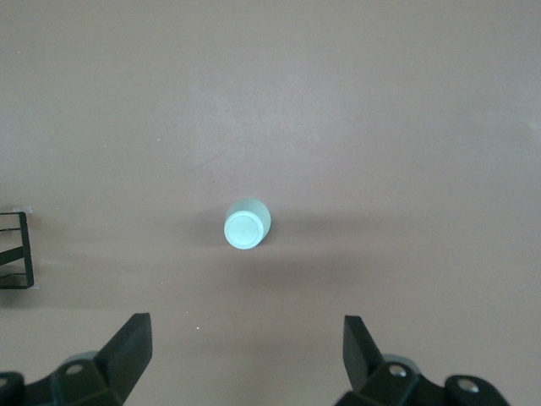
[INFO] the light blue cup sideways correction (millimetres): left 22
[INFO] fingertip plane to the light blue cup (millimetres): 302
